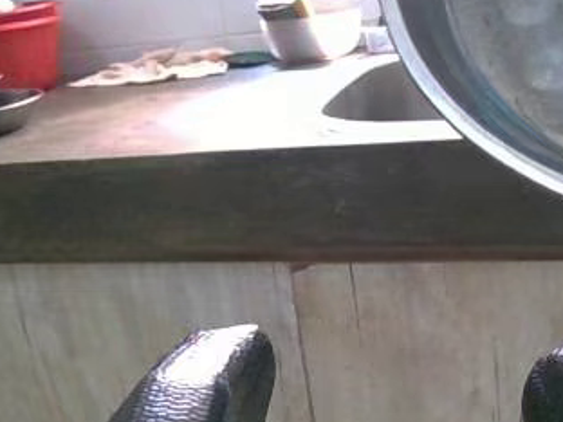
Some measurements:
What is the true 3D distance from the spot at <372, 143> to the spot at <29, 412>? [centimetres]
47.2cm
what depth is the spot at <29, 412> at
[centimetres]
75.6cm
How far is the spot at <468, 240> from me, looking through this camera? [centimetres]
51.5cm
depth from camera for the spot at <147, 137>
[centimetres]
64.4cm
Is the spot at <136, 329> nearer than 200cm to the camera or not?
yep
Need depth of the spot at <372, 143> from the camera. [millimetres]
509mm
